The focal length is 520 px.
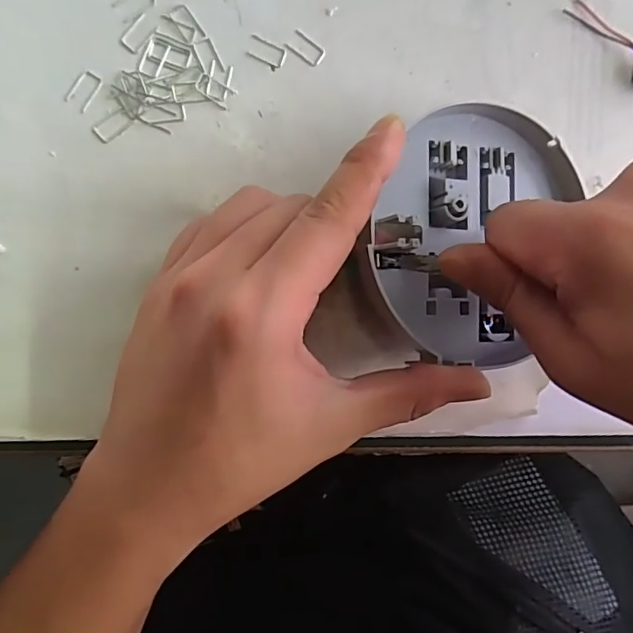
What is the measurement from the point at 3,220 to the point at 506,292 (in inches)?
7.78

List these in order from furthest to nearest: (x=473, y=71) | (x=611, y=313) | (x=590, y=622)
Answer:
1. (x=590, y=622)
2. (x=473, y=71)
3. (x=611, y=313)

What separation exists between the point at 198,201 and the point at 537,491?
11.73 inches

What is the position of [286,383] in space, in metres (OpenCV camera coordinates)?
(-0.010, 0.022, 0.166)

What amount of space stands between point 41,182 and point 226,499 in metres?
0.147

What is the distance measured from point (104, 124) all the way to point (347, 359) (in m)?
0.142

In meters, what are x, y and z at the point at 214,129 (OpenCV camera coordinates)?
(-0.043, -0.079, 0.220)

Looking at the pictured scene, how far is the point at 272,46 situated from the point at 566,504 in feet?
1.111

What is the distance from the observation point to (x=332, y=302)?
23.1cm

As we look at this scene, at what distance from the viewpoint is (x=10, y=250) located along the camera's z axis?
0.211 m

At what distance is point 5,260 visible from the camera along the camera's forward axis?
21.1cm

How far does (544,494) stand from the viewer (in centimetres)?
35.7

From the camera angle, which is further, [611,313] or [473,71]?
[473,71]

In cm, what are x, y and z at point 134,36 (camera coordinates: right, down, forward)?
(-7.5, -11.6, 21.4)

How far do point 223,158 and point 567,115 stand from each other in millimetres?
160

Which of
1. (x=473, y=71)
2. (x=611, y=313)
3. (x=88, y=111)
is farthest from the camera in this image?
(x=473, y=71)

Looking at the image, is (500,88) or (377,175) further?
(500,88)

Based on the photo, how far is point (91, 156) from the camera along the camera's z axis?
213 mm

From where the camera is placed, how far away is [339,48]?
226 mm

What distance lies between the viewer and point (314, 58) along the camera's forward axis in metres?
0.225

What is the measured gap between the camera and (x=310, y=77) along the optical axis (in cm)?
22.5

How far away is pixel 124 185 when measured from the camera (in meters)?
0.216

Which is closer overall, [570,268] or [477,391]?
[570,268]
